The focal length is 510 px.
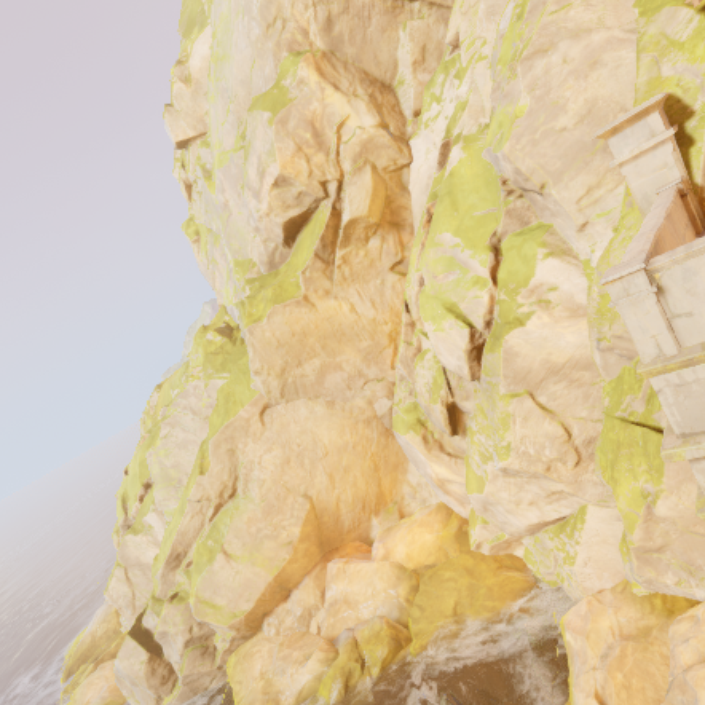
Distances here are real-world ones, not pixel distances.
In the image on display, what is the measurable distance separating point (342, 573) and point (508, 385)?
35.9 ft

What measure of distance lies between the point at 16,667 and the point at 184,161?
41672 mm

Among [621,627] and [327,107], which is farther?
[327,107]

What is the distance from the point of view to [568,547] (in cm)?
1447

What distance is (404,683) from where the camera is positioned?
16228 millimetres

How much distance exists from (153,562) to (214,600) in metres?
4.41

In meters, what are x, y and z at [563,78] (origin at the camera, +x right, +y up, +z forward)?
(4.78, 6.13, 11.52)

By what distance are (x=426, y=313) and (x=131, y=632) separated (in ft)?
61.8

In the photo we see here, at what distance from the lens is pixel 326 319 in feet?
61.1

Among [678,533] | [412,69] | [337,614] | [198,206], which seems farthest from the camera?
[198,206]

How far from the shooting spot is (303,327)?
18627 mm

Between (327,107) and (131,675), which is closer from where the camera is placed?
(327,107)

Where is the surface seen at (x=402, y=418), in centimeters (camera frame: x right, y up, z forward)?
(195, -257, 1929)

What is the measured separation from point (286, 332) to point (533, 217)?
30.6 ft

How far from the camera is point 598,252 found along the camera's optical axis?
470 inches

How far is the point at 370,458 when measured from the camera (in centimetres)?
2055

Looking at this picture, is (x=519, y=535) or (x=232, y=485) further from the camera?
(x=232, y=485)

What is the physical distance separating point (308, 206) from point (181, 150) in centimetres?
1637

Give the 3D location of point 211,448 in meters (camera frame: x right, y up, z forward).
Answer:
(-5.47, -3.83, 20.23)

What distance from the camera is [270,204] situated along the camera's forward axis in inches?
722

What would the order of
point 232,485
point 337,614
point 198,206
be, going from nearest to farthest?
point 337,614 < point 232,485 < point 198,206

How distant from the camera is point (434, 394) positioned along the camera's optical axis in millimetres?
16949

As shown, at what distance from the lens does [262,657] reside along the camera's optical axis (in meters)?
19.1
